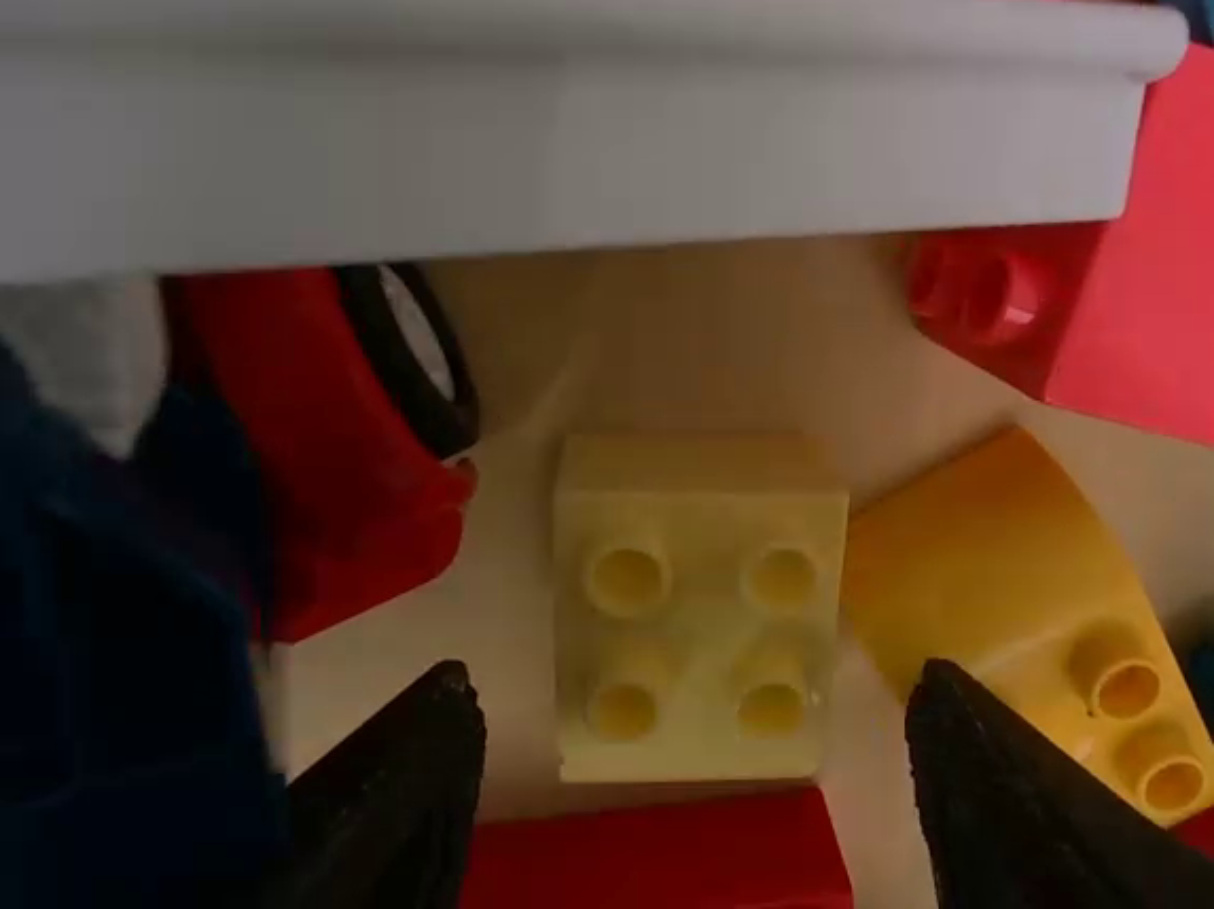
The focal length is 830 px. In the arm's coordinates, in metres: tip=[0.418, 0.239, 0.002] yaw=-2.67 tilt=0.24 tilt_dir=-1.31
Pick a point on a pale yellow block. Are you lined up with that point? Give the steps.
Pale yellow block: pixel (698, 613)
Where the gripper would land: (689, 707)
Gap right in the image ≈ 0.001 m
Gap up in the image ≈ 0.012 m
Image right, in the arm's axes = (cos(yaw), sin(yaw)) = (cos(-2.67), sin(-2.67)) = (-0.891, -0.454)
Image up, in the arm's axes = (-sin(yaw), cos(yaw)) = (0.454, -0.891)
Move = gap right × image right + gap up × image up = 0.001 × (-0.891, -0.454) + 0.012 × (0.454, -0.891) = (0.005, -0.011) m
New position = tip + move = (0.418, 0.239) + (0.005, -0.011) = (0.423, 0.228) m
Distance to move = √(0.005² + (-0.011)²) = 0.012 m
Lined up (within 0.02 m)? 0.012 < 0.02, so yes
